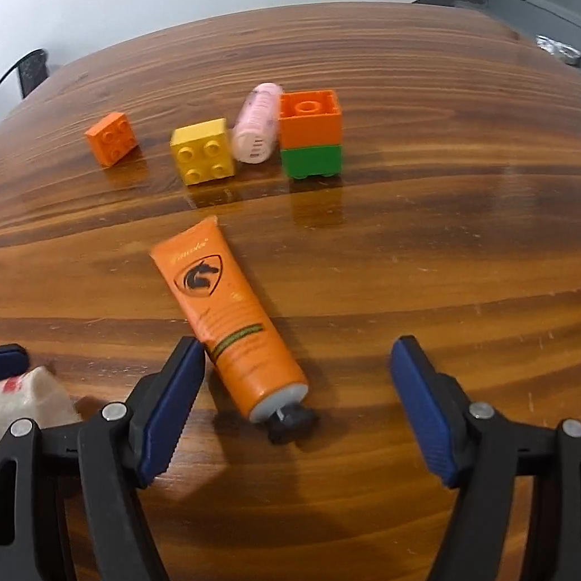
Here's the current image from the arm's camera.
Input: Pulled directly away from the camera, would the orange brick at (111,138) lead the way ahead of the orange tube at (228,314)?
Output: yes
Input: If a tool sweeps the orange brick at (111,138) leftward in the camera image, does the orange brick at (111,138) get closer to the orange tube at (228,314)?
Output: no
Input: Putting the orange brick at (111,138) into the spot the yellow brick at (203,151) currently occupies means moving it which way in the image, left or right?
Output: right
Input: In a depth map from this camera where larger values mean farther, would the orange tube at (228,314) have a larger value than the pink cylinder at (256,132)?
Output: no
Input: Moving the yellow brick at (203,151) which way, left or right, would make it less off-centre in the picture?
Output: right
